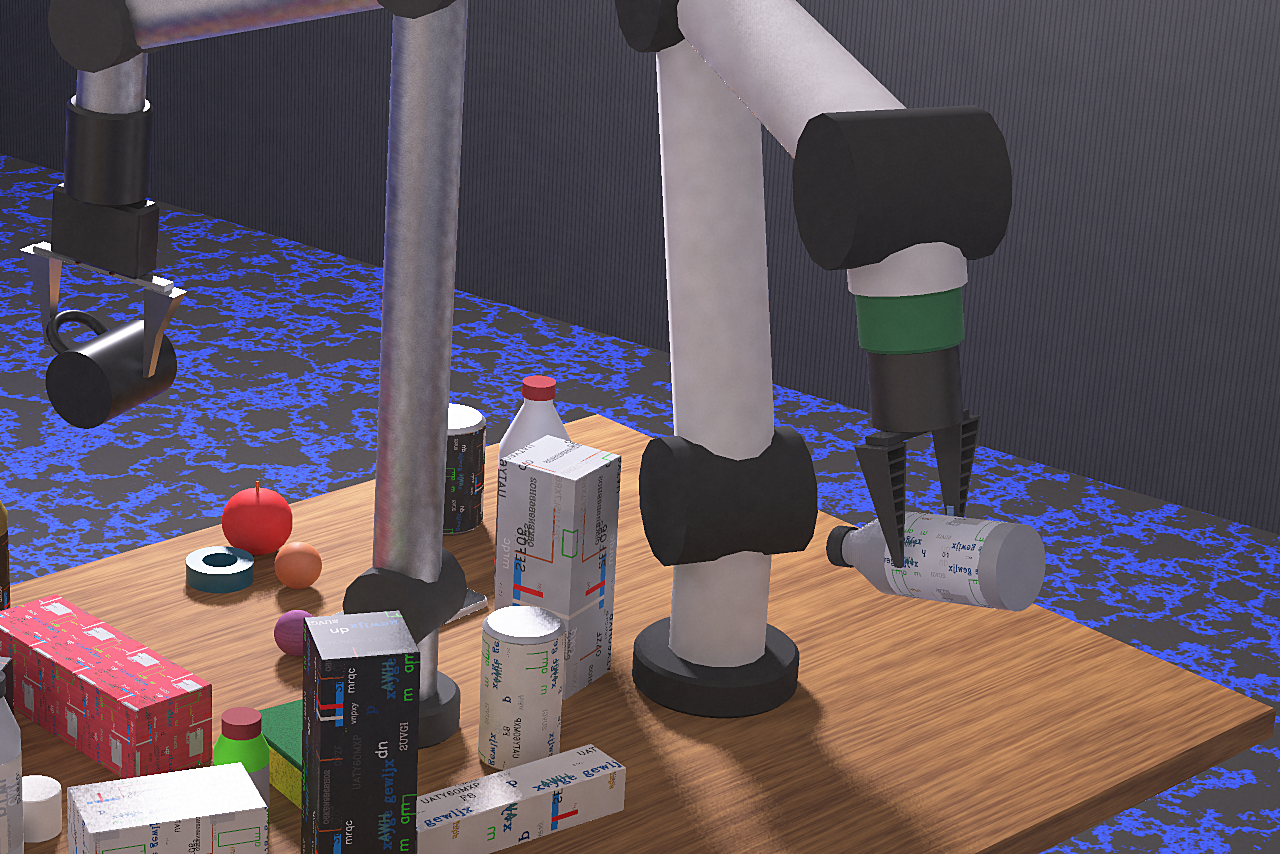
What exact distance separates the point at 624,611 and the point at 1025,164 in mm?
2522

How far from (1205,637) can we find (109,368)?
8.246 ft

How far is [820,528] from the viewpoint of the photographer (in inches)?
109.52

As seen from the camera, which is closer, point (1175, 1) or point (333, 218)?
point (1175, 1)

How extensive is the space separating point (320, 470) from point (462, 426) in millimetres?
2222

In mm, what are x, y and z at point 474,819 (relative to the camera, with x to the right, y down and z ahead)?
(-124, 295, 2145)

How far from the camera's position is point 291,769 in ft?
7.259

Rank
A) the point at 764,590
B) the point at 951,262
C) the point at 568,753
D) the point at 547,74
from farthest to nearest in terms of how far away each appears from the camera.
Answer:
1. the point at 547,74
2. the point at 764,590
3. the point at 568,753
4. the point at 951,262

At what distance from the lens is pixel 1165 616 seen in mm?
4498

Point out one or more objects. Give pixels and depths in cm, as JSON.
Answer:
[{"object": "box", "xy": [105, 690], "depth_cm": 223.7}, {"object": "ball", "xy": [291, 632], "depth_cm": 244.0}]

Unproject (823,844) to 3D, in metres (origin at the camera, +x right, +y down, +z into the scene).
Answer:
(0.142, 0.323, 2.207)

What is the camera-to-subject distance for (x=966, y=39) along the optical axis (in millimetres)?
4933

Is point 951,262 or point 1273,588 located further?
point 1273,588

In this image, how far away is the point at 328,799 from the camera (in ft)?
6.661

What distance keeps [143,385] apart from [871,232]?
0.710 metres

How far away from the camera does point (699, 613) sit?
2.393 meters

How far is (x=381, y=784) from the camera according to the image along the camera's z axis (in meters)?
2.038

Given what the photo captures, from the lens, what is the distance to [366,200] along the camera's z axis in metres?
5.878
